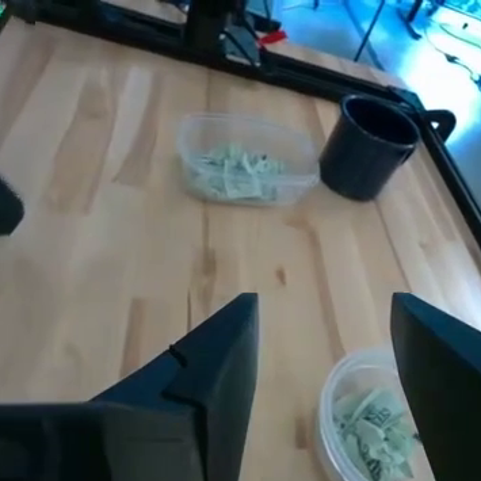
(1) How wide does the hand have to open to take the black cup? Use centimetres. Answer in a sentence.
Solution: It's about 8.4 centimetres across.
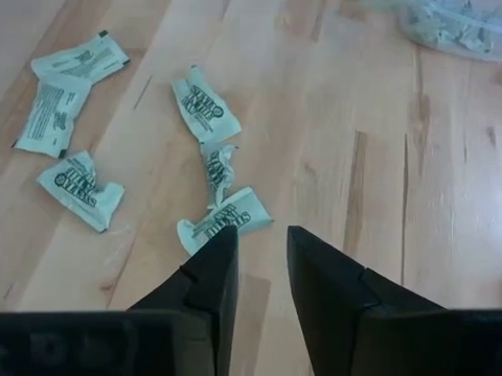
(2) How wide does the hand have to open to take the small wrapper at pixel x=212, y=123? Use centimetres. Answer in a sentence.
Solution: It's about 3.1 centimetres across.
